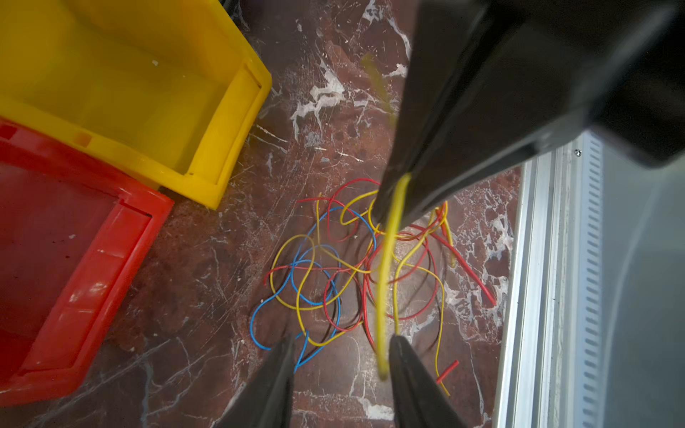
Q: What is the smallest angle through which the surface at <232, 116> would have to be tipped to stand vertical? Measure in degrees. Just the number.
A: 50
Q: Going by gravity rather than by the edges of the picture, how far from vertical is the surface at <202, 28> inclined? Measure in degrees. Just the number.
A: 0
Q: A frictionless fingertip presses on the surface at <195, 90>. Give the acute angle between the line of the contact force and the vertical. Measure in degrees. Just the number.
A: 1
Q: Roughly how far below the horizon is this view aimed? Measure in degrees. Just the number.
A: 71
